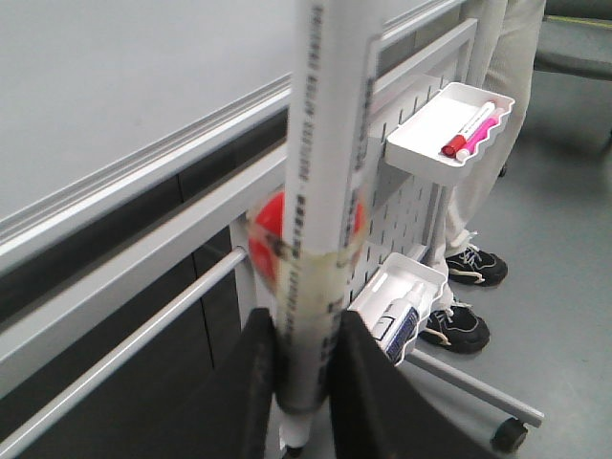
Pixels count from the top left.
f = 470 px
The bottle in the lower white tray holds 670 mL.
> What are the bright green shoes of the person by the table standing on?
The shoes are black with white details, not bright green, and they are on a grey floor.
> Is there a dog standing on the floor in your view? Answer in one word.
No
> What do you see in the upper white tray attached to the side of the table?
A red marker and a pink marker are lying in the upper white tray.
> I'd like the distance from the camera to the spot at (570, 323).
It's roughly 118.2cm from the lens.
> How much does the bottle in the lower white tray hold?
670 mL
> Find the distance between the marker at (321, 190) and the camera.
Estimated at 9.0cm.
> What depth does the camera see the white tray at (421, 134) at?
Around 53.3cm.
